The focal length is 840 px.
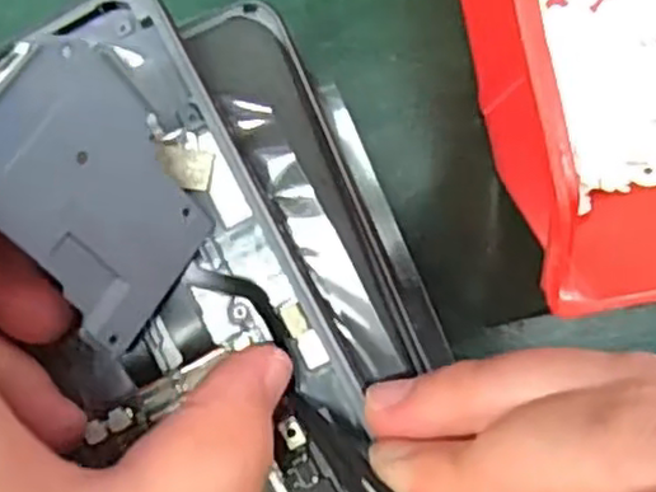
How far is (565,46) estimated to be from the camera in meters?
0.21

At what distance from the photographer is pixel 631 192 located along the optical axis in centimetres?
20.0

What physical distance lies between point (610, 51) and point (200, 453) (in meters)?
0.14

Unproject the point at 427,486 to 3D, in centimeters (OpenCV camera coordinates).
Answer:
(1.5, 3.8, 13.3)

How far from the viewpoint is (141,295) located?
0.498 feet

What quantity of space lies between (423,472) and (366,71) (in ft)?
0.38

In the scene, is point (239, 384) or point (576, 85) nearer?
point (239, 384)

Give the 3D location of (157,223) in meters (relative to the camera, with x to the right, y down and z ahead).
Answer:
(-0.031, -0.004, 0.151)

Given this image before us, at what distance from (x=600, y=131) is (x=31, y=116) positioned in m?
0.13

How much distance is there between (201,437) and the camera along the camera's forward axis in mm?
131

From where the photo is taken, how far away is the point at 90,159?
0.452ft

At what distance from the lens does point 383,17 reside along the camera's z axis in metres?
0.22

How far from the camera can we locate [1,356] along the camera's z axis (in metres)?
0.15

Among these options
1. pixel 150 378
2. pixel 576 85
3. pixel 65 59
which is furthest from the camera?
pixel 576 85

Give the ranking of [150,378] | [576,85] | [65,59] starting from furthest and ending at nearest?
[576,85] → [150,378] → [65,59]

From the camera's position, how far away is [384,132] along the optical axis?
0.21 meters

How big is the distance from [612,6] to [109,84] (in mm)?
130

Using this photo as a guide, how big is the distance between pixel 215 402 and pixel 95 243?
3.4cm

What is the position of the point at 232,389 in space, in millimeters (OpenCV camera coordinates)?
(-16, 24, 140)

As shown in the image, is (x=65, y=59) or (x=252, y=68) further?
(x=252, y=68)

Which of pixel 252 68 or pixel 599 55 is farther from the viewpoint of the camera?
pixel 599 55

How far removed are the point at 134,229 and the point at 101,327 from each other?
0.060 feet

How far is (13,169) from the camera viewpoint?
0.13 m
